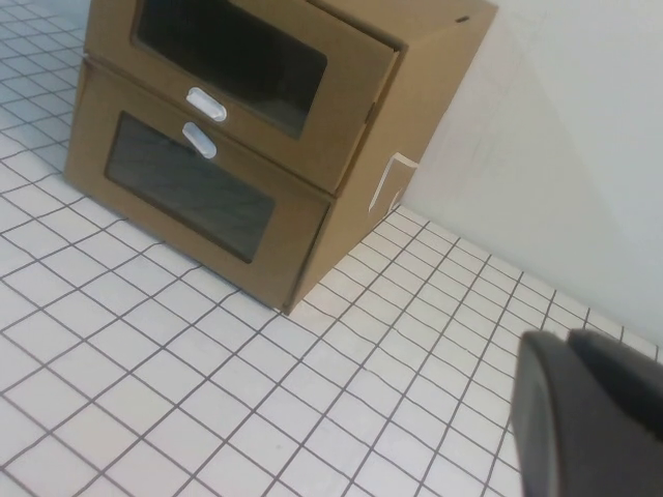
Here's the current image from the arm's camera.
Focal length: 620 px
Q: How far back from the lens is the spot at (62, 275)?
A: Somewhere near 55.8 centimetres.
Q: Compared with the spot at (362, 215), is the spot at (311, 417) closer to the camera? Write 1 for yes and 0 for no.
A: 1
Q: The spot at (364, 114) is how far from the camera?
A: Its depth is about 49.0 centimetres.
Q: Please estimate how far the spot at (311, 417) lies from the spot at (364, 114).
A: 25.4 centimetres or so.
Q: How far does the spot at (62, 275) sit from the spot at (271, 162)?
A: roughly 21.1 centimetres
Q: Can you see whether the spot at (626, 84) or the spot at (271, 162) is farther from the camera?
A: The more distant is the spot at (626, 84).
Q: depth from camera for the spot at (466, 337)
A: Roughly 69.8 centimetres.
